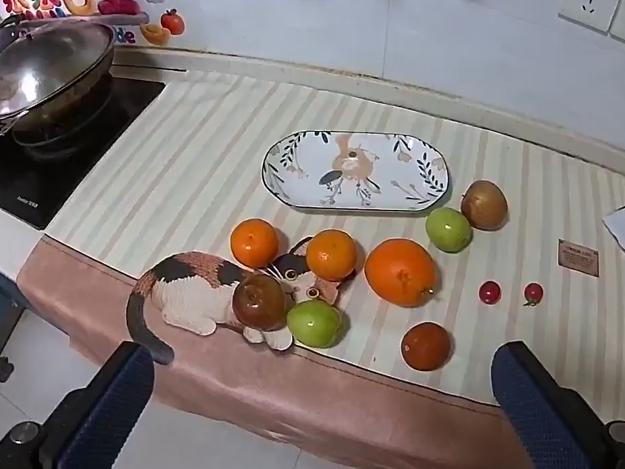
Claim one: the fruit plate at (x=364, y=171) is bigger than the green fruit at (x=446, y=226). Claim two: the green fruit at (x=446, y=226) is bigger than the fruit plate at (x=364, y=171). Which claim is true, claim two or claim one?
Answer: claim one
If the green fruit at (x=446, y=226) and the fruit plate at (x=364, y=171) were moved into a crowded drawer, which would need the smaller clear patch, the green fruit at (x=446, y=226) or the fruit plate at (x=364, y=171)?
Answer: the green fruit
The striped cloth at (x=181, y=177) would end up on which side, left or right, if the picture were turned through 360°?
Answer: left
